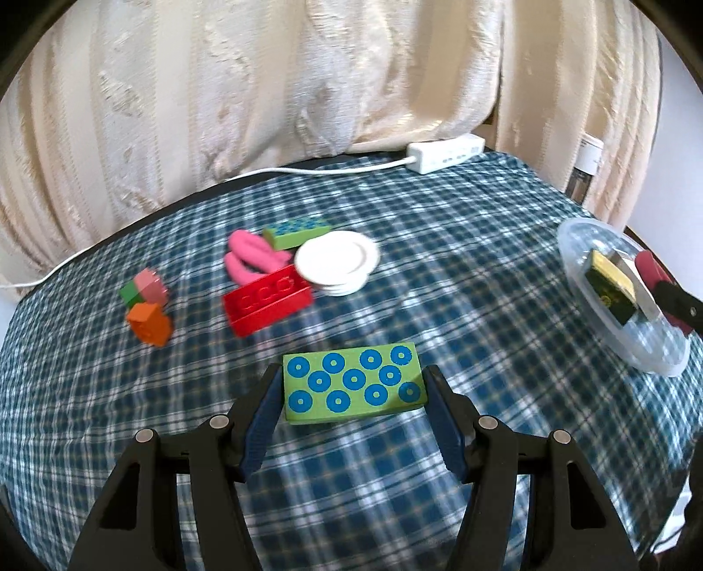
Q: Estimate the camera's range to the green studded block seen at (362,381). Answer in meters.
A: 0.109
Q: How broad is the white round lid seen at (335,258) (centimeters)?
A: 6.8
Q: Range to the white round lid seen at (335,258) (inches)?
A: 8.5
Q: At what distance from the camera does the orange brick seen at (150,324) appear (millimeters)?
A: 171
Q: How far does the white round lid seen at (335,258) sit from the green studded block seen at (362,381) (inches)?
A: 5.0
